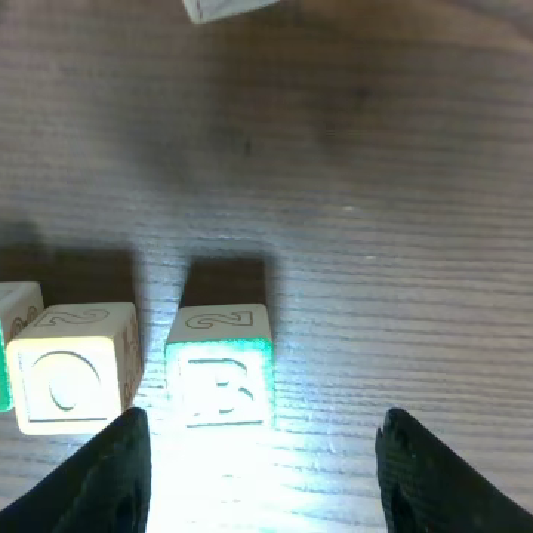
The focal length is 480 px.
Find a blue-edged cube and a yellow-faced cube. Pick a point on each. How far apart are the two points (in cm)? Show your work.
Blue-edged cube: at (218, 350), depth ≈ 13.1 cm
Yellow-faced cube: at (73, 354), depth ≈ 12.9 cm
Difference across the image ≈ 3.9 cm
Depth difference = 13.1 − 12.9 = 0.2 cm
Straight-line distance = √(difference across the image² + depth difference²) = √(3.9² + 0.2²) = 3.9 cm
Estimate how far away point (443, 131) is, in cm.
15.1
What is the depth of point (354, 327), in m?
0.165
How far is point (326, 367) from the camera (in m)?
0.168
